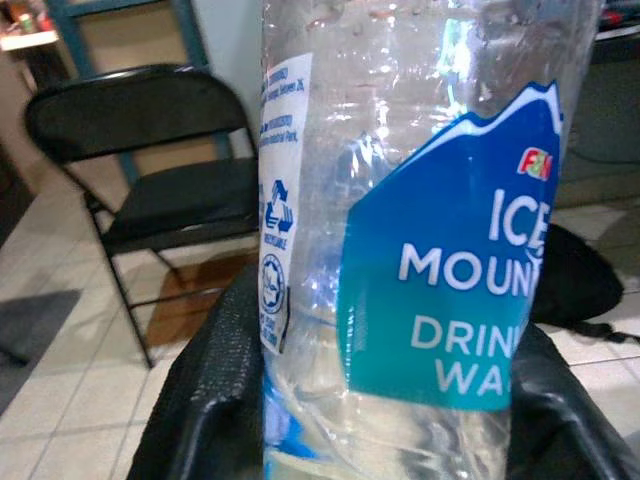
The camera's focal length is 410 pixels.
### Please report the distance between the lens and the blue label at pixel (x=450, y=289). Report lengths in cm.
Around 5.8cm.

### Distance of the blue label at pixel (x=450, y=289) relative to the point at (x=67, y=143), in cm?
~98.6cm

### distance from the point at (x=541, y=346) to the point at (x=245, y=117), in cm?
I get 85.4cm.

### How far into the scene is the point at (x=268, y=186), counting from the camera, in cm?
Looks like 6.5cm.

